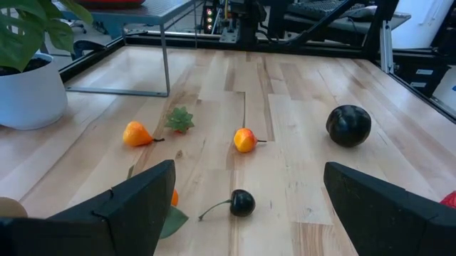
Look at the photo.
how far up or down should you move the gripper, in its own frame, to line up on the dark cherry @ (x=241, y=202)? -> down 8.1 cm
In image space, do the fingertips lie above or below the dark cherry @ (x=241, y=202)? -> above
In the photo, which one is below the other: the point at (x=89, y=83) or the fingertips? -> the fingertips
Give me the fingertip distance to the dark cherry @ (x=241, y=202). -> 11.6 cm
